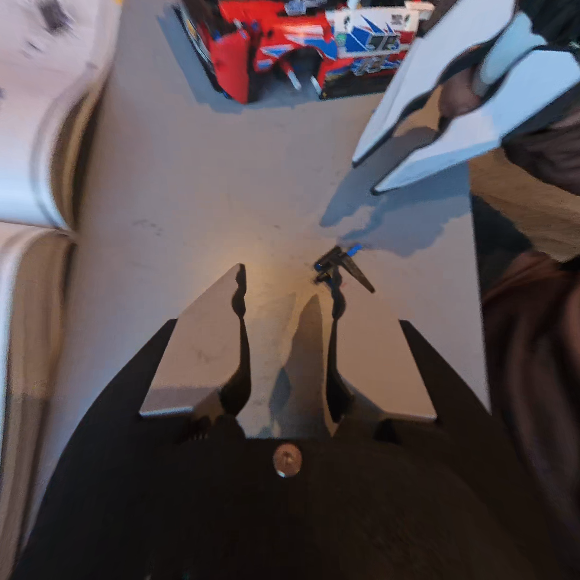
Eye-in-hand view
Camera-to-surface at x=58, y=275 range, in metres? Leave out the unit.
0.139
Camera-to-surface at x=138, y=157 range, in metres? Leave out the unit.
0.176
Camera-to-surface at x=454, y=280 range, in metres? Leave out the unit.
0.218
Camera-to-surface at x=83, y=272 range, in metres? Leave out the unit.
0.152
Camera-to-surface at x=40, y=29 range, in metres? Leave out the unit.
0.178
Camera-to-surface at x=192, y=437 range, in metres? Leave out the unit.
0.064
